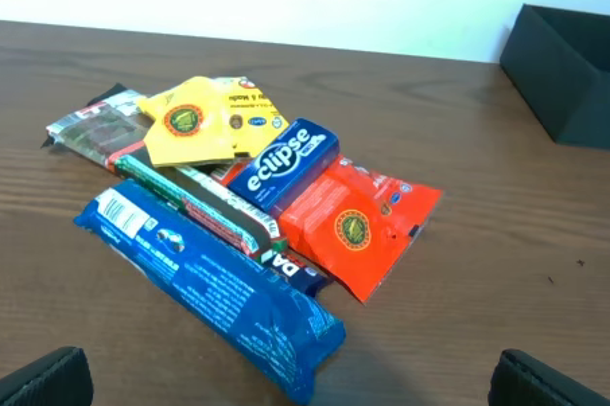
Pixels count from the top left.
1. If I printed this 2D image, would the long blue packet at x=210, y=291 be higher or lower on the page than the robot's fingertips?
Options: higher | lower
higher
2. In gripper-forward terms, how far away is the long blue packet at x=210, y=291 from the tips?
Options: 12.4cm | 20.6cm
12.4cm
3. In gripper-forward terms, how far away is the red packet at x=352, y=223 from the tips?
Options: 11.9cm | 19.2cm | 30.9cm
19.2cm
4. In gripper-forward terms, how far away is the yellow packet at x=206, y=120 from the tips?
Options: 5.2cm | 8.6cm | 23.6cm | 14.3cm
23.6cm
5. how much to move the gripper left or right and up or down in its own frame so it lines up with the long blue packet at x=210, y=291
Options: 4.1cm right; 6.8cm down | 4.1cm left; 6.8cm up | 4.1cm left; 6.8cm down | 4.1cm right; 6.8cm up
4.1cm left; 6.8cm down
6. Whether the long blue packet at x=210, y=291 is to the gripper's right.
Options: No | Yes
No
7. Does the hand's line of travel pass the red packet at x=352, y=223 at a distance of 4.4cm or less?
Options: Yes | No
No
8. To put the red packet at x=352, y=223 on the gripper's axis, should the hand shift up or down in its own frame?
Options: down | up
down
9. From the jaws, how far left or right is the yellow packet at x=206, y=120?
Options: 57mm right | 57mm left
57mm left
